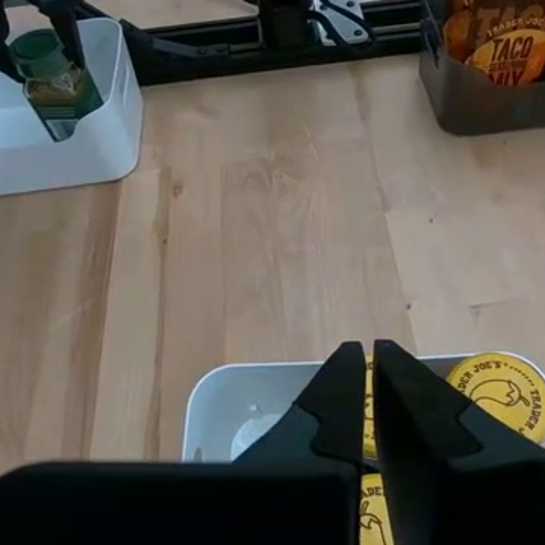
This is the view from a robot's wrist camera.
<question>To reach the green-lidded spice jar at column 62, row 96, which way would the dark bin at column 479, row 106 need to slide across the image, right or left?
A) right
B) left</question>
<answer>B) left</answer>
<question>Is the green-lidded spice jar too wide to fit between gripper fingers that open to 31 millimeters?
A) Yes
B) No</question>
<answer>A) Yes</answer>
